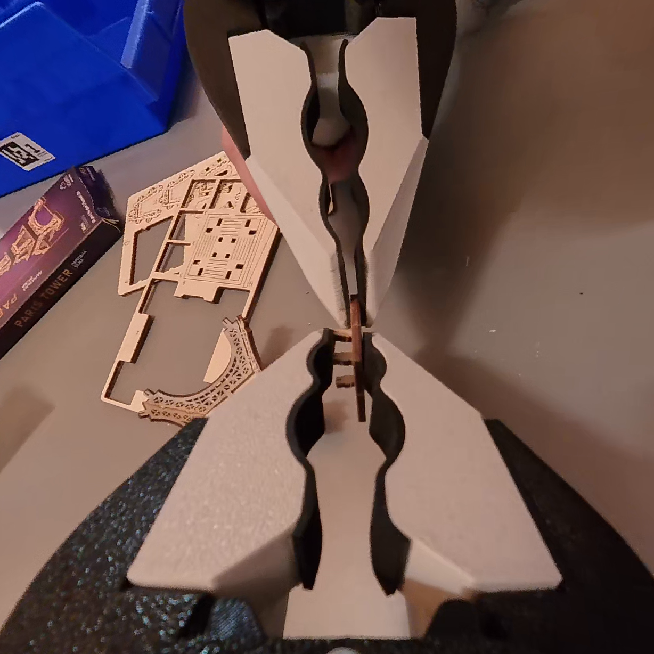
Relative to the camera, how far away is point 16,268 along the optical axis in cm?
35.6

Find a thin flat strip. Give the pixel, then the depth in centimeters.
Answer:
(355, 313), 14.5 centimeters

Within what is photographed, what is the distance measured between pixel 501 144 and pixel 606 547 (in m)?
0.218

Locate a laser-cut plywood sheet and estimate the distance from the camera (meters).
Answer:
[190,269], 0.289 meters

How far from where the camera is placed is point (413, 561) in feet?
0.209

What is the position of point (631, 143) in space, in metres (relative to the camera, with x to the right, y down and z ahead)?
(0.139, -0.082, 0.202)

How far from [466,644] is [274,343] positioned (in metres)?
0.201

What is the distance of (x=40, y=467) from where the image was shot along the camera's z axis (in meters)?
0.279

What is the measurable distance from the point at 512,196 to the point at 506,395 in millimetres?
102

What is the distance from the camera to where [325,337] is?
0.422 ft

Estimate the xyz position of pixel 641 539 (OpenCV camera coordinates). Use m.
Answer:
(0.110, 0.074, 0.135)

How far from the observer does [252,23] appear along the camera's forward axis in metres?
0.160

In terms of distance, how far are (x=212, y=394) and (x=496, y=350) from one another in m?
0.145

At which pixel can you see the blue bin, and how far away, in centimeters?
[18, 54], 31.5 centimeters

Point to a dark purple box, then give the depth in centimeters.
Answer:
(24, 280), 34.4 centimeters

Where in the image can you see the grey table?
(611, 214)

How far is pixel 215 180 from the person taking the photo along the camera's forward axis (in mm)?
312

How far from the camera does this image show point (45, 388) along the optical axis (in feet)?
1.018

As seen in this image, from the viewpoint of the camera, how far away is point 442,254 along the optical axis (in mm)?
219
